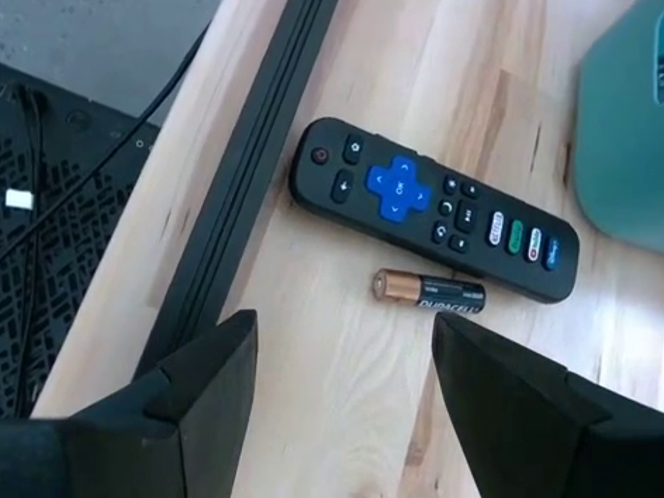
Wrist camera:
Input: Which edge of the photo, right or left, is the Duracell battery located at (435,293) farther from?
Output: left
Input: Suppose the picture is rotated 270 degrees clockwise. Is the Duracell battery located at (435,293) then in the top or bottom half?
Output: top
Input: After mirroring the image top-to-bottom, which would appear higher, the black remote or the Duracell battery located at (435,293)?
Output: the Duracell battery
